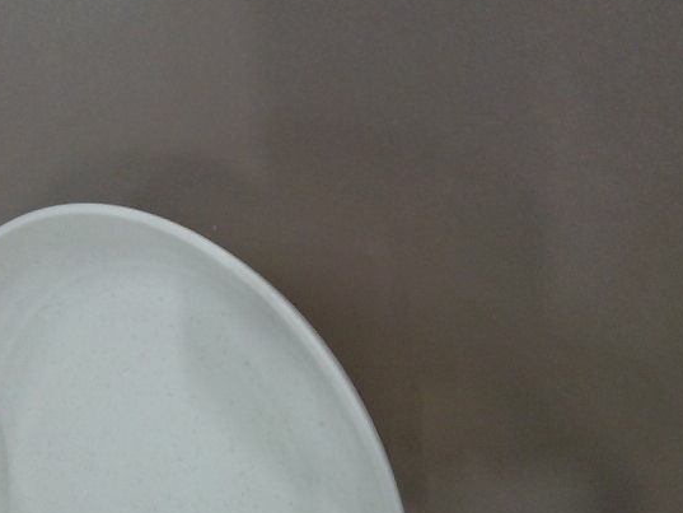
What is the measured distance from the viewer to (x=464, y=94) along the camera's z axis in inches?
6.40

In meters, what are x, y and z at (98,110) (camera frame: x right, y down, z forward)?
(-0.087, -0.053, 0.214)

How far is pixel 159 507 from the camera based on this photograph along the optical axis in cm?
19.8

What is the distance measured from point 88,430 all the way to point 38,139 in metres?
0.111

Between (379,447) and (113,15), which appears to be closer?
(379,447)

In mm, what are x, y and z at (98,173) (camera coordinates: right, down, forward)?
(-89, -30, 218)

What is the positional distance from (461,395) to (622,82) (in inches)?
3.75

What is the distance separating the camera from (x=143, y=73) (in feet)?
0.671

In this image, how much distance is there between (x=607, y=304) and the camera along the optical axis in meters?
0.154

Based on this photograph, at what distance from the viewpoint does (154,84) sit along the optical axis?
203mm

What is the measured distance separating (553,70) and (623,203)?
0.039 m

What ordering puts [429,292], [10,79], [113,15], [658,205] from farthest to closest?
[10,79] → [113,15] → [429,292] → [658,205]

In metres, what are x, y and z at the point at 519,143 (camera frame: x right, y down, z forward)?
(0.048, -0.031, 0.158)

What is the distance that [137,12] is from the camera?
0.202 metres

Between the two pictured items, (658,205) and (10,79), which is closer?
(658,205)

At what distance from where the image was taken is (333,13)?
0.573ft

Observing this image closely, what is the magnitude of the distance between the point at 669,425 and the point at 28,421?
0.695 feet

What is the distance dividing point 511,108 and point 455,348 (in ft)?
0.226

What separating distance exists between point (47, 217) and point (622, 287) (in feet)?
0.544

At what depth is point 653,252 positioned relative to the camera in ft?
0.488

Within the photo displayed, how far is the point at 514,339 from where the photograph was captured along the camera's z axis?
0.164 metres

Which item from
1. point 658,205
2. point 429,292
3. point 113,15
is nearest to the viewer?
point 658,205

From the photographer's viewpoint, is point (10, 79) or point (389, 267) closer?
point (389, 267)
